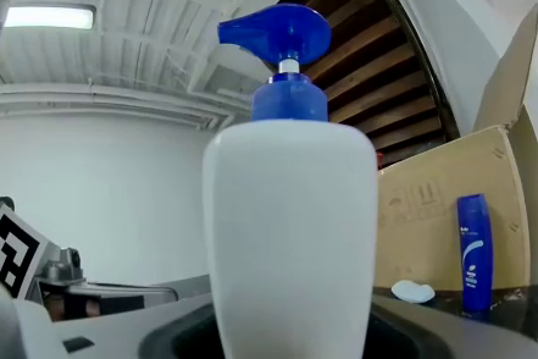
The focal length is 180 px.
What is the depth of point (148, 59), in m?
1.425
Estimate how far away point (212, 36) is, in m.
1.296
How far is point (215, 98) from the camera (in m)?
2.006
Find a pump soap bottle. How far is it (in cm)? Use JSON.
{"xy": [288, 180], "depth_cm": 5.0}
